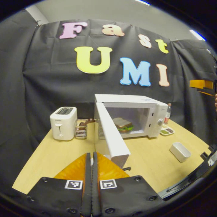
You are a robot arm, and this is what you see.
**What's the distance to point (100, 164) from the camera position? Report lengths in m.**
The depth is 0.10 m.

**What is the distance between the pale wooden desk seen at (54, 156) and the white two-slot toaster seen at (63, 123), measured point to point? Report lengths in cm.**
roughly 21 cm

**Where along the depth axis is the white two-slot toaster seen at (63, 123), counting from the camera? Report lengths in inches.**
Roughly 19 in.

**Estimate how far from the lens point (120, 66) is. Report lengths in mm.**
Looks like 836 mm.

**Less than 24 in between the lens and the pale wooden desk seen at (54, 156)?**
Yes.

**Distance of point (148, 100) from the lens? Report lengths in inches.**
The depth is 24 in.

